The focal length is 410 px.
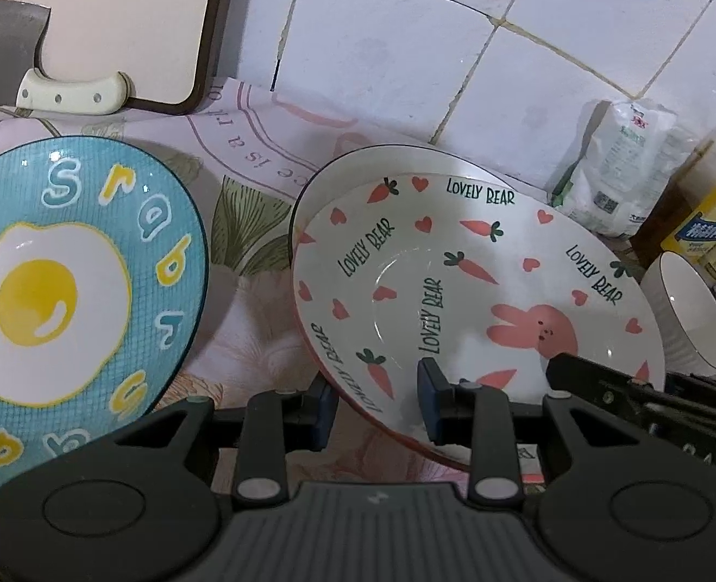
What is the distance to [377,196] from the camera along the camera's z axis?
22.1cm

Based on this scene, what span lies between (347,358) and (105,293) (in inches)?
5.22

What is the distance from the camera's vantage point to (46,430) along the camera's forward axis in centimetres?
13.2

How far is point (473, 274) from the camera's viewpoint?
22.2 centimetres

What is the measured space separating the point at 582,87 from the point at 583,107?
0.81 inches

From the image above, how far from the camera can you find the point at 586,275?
22.0 cm

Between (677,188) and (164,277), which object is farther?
(677,188)

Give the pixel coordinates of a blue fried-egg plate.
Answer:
(50, 300)

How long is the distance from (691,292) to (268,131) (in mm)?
402

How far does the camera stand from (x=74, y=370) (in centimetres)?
15.7

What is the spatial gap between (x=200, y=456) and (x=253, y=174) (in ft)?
0.70

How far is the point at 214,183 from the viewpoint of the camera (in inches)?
9.56

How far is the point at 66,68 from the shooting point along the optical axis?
225 mm

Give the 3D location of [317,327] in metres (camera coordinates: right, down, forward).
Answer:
(-0.015, 0.014, 0.150)

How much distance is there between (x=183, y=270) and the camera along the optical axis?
179 millimetres

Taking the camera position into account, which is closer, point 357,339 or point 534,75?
point 357,339

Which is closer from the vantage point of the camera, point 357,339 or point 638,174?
point 357,339

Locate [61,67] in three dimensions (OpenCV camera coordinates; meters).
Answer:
(-0.244, -0.177, 0.224)

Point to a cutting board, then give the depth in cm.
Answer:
[94,18], 20.0 cm
